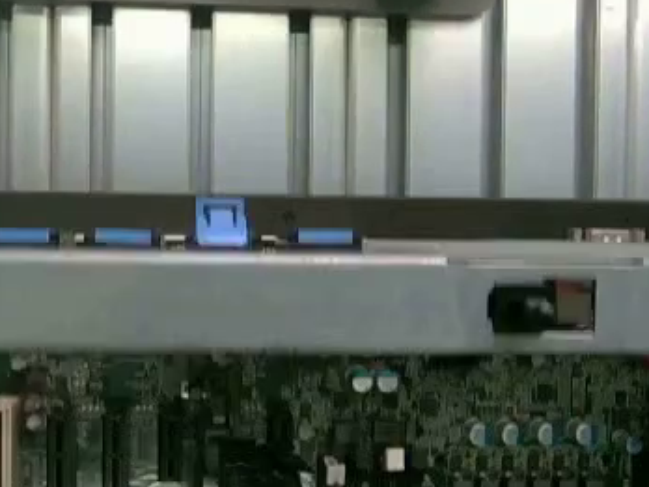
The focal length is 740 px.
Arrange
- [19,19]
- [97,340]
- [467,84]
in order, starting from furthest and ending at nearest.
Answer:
[467,84] > [19,19] > [97,340]

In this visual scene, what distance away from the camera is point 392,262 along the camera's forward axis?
0.13 meters

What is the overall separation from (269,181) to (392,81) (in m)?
0.07

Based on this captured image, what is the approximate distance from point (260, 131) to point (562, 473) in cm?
17.8

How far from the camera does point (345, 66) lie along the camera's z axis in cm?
30.2

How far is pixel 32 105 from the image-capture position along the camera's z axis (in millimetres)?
279

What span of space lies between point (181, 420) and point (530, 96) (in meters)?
0.19

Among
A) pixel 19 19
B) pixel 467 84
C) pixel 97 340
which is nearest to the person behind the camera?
pixel 97 340

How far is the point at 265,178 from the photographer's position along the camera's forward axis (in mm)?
296

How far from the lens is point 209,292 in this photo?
0.410 ft

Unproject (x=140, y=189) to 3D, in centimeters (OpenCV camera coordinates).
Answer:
(-7.3, -2.2, 28.6)

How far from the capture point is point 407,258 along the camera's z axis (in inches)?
5.22

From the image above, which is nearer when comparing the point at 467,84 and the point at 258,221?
the point at 258,221

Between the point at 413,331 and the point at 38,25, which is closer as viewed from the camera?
the point at 413,331

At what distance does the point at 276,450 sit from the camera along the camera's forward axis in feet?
0.91

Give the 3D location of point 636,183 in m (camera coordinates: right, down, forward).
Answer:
(0.129, -0.025, 0.324)

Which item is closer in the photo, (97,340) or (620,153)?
(97,340)

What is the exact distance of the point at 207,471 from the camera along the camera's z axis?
0.27 meters

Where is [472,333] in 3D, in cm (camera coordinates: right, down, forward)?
(2.6, 1.6, 13.4)

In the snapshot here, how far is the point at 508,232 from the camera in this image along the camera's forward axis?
293 millimetres

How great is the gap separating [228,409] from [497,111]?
16.3cm

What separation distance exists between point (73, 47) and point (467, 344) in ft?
0.70

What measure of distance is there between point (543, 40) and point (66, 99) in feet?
0.65
